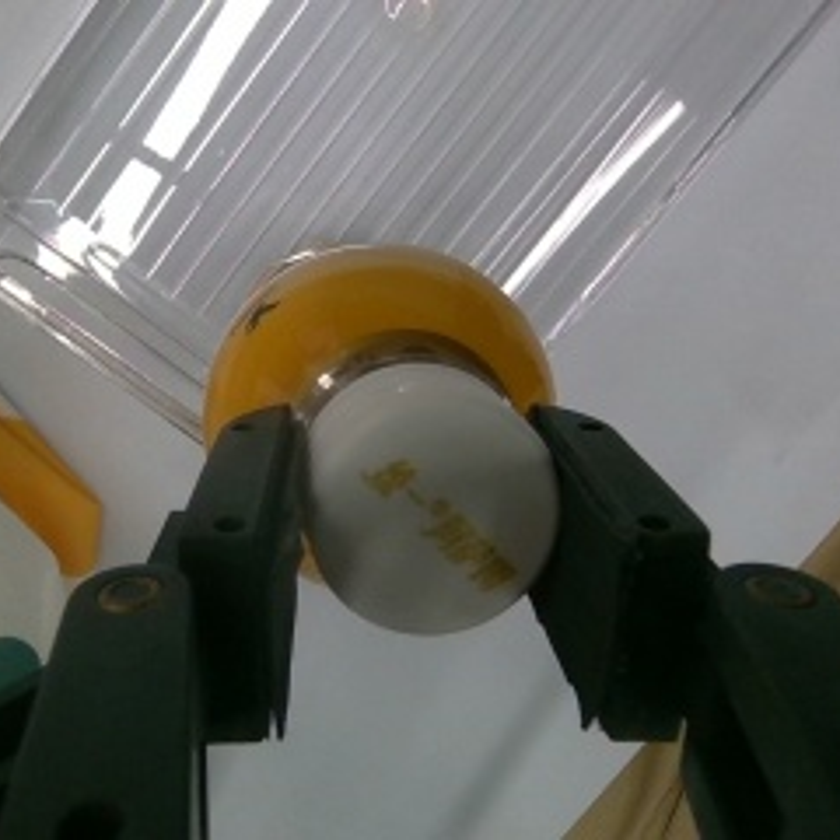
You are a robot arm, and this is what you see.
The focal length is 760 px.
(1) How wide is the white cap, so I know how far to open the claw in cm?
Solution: 2.9
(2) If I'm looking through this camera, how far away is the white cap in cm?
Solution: 8.8
